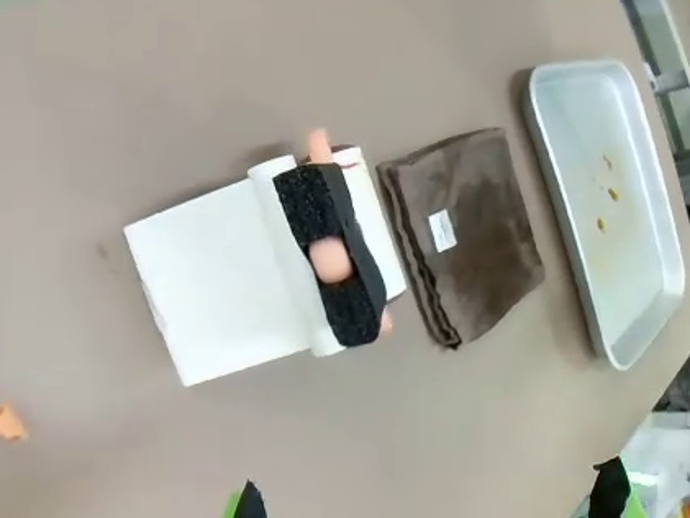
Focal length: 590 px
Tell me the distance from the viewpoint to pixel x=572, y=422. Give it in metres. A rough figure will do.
0.60 m
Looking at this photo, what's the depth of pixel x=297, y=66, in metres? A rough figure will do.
0.43 m
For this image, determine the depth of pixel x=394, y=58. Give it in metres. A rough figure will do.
0.50 m
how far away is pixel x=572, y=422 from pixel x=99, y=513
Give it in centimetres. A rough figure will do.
49 cm
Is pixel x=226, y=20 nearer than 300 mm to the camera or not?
No
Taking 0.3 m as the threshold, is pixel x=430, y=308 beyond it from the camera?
Yes
